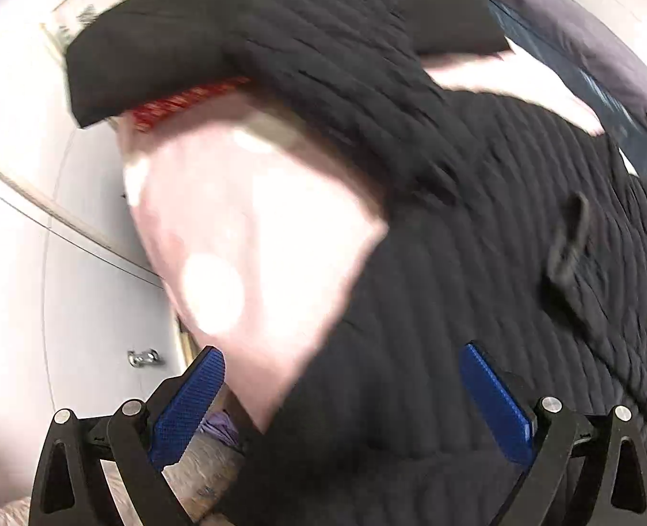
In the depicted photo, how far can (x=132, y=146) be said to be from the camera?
30.1 cm

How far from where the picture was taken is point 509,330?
171 mm

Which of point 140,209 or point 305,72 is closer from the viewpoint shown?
point 305,72

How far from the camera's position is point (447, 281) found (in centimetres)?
18.3

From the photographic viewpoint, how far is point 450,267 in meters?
0.186

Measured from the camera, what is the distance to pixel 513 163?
219mm

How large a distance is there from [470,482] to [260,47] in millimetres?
374

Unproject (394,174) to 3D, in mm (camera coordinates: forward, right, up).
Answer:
(216, 54, 69)

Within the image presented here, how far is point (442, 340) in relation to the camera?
0.168m

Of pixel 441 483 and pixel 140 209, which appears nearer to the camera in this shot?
pixel 441 483

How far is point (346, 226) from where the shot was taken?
0.731 ft

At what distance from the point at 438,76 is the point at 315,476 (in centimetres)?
42.1

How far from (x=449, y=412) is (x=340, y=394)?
7.0 cm

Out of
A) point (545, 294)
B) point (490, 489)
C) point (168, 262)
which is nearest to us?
point (490, 489)

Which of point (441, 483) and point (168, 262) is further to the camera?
point (168, 262)

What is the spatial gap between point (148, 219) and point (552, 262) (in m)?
0.397

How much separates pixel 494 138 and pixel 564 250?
0.410 feet

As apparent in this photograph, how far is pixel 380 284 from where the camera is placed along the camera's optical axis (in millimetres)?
181

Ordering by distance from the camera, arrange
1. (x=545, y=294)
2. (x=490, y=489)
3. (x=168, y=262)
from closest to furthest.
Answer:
(x=490, y=489), (x=545, y=294), (x=168, y=262)

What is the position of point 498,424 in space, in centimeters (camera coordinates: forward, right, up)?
(6.9, 5.4, -5.1)

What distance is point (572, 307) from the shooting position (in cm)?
17.1

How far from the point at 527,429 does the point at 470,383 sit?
39 mm

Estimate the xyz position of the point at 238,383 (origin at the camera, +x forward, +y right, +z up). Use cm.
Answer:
(21.6, -7.0, -9.7)
